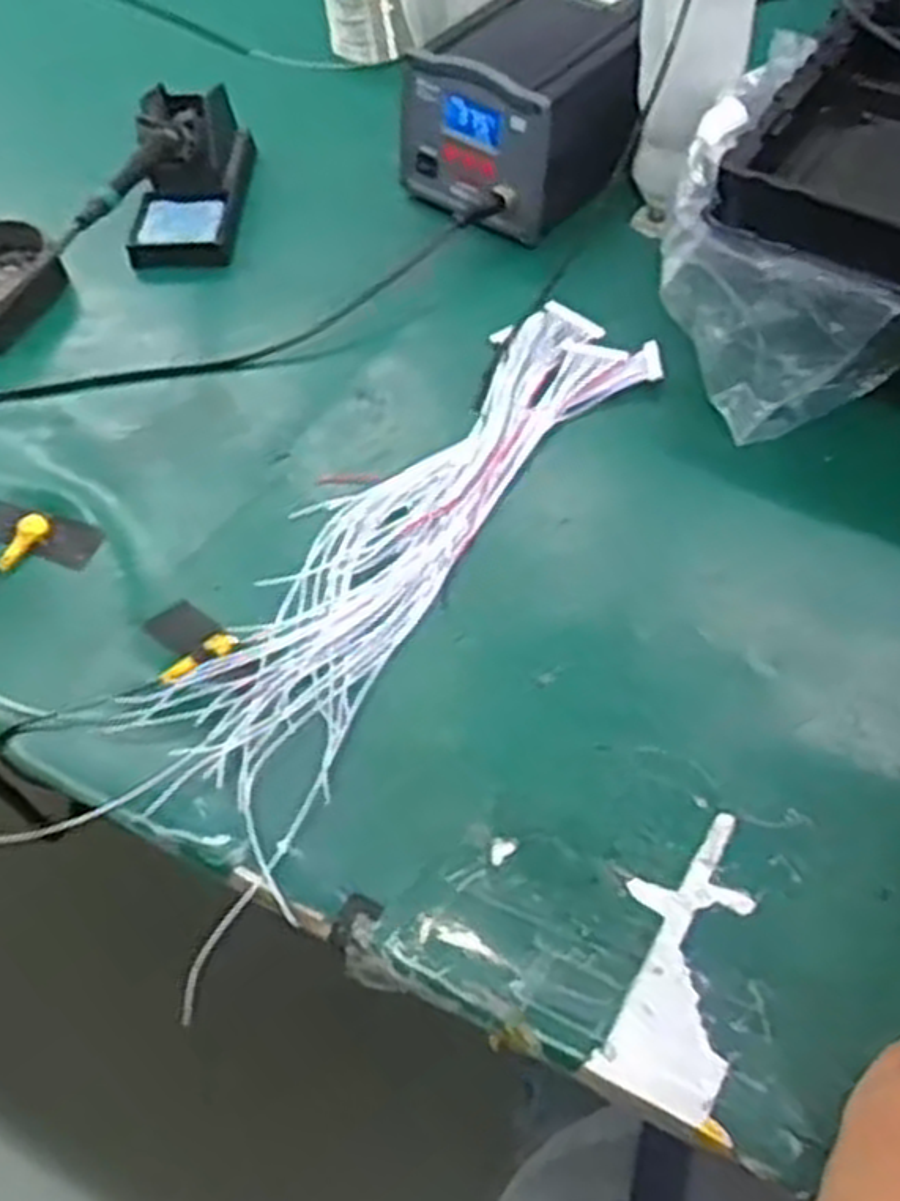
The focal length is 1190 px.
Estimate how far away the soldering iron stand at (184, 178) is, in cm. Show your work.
Edges: (215, 84), (201, 268)
Physical size ≈ 13.7 cm
Size in the image = sqrt((215 - 201)^2 + (268 - 84)^2) = 185 px
Depth = focal length * physical size / size in the image = 1190 * 13.7 / 185 = 88.1 cm
